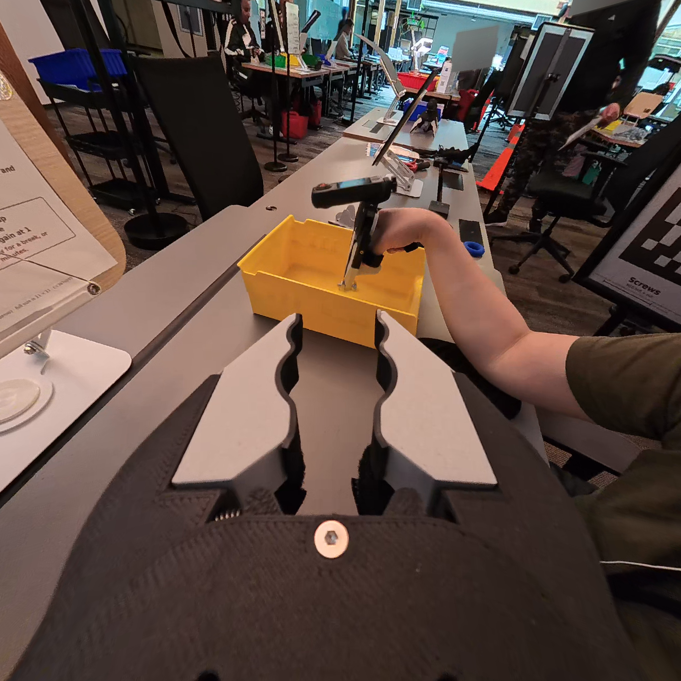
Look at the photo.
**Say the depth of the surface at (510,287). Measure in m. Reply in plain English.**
2.05 metres.

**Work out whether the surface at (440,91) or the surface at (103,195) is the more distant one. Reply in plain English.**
That would be the surface at (440,91).

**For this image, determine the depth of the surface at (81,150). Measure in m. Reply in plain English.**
Somewhere near 1.83 metres.

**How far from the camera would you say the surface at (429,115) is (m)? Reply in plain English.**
I'd estimate 1.84 metres.

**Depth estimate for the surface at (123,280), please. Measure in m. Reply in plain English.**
It's roughly 0.53 metres from the lens.

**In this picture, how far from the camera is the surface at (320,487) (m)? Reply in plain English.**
About 0.33 metres from the camera.

